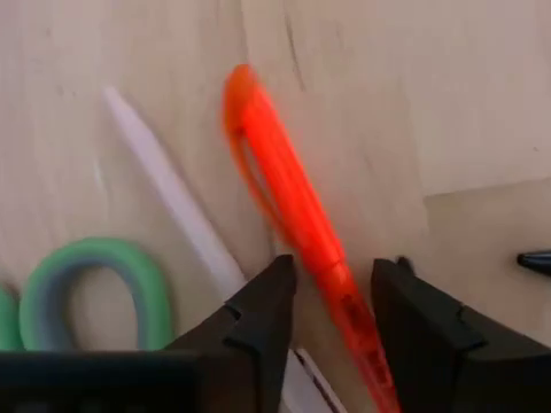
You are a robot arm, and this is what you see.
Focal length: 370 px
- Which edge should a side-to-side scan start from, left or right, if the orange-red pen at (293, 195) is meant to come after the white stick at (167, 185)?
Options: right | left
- left
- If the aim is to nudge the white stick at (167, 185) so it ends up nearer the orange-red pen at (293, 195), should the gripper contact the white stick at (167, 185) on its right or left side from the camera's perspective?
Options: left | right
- left
